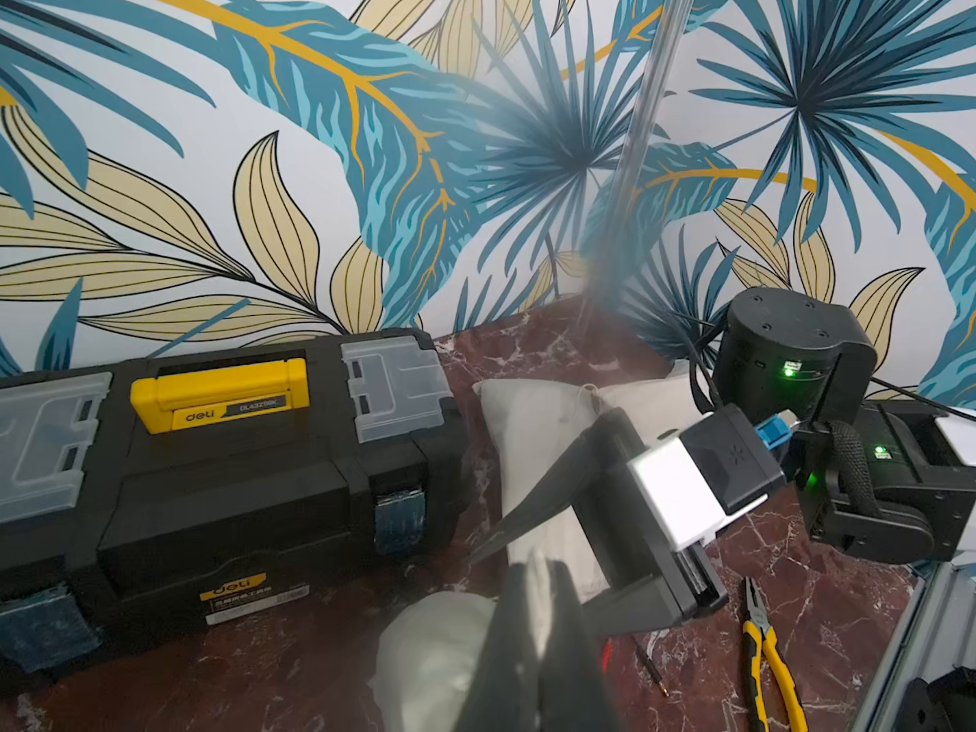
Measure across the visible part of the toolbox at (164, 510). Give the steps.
Real span ≈ 24.0 cm
Endpoints: (115, 364), (205, 628)
Span in the image = √((205 − 115)² + (628 − 364)²) = 279 px
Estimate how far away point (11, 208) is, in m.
0.41
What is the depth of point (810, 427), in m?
0.26
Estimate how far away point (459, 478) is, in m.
0.47
